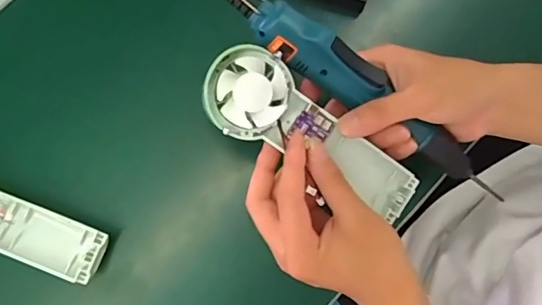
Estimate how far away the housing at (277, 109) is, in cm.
35.4
